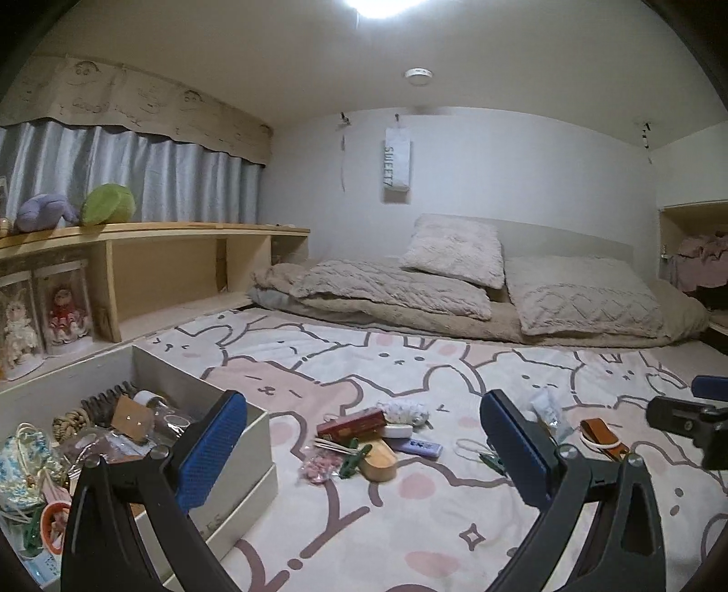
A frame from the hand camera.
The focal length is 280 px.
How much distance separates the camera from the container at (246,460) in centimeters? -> That's 20.1 centimeters.
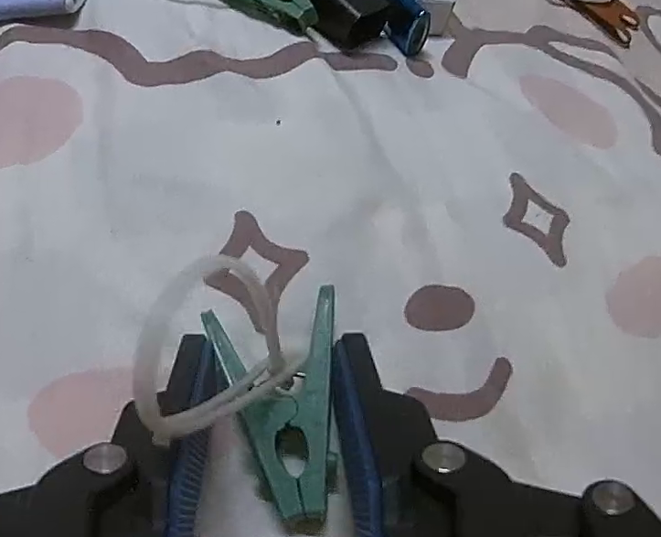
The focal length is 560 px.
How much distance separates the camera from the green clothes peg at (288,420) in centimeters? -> That's 12.2 centimeters.
